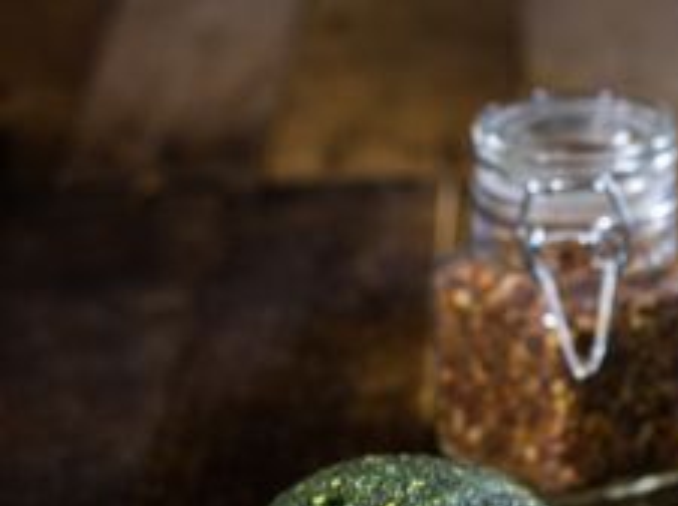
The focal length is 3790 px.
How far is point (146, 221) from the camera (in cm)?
110.2
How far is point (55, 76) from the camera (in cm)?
123.1
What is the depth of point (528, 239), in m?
0.909
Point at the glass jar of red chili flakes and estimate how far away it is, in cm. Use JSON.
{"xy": [580, 305], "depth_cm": 91.0}
